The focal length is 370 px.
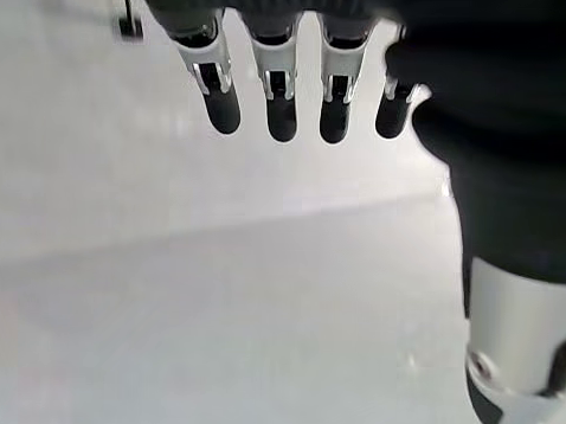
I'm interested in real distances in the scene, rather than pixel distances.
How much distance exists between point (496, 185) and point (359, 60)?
96 millimetres

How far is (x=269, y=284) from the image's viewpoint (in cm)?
96.7

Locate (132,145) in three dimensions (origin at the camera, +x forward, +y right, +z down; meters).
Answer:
(1.070, -0.407, -0.183)

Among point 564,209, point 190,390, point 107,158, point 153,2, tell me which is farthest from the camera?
point 107,158

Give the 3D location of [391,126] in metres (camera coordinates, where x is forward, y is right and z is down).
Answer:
(0.155, 0.047, -0.038)

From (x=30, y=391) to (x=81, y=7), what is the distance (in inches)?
31.97

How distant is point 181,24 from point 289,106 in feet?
0.26

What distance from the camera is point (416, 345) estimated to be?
793mm

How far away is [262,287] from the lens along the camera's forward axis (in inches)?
37.64

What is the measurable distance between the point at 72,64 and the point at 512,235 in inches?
43.42

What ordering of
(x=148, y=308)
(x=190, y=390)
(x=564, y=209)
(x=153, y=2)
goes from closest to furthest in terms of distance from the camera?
(x=564, y=209) → (x=153, y=2) → (x=190, y=390) → (x=148, y=308)

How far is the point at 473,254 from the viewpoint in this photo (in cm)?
7.2

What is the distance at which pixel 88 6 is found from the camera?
91.5cm

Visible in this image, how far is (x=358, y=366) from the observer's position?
73.9 centimetres

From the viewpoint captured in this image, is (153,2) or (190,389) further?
(190,389)

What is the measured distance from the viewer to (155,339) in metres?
0.80

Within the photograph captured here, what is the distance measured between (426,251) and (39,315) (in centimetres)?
104.4

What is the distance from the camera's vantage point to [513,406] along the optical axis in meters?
0.08

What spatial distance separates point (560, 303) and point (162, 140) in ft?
3.65

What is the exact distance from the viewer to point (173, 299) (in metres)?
0.91

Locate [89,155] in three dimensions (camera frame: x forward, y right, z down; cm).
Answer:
(105.4, -50.8, -14.9)

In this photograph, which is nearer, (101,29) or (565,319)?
(565,319)

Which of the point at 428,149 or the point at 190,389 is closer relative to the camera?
the point at 428,149
